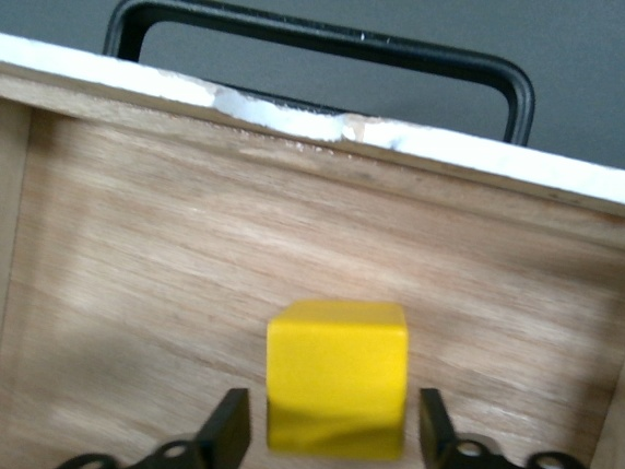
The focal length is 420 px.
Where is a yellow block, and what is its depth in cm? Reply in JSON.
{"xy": [337, 377], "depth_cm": 14.2}
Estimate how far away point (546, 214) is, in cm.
14.5
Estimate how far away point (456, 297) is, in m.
0.189
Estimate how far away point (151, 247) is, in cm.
20.3
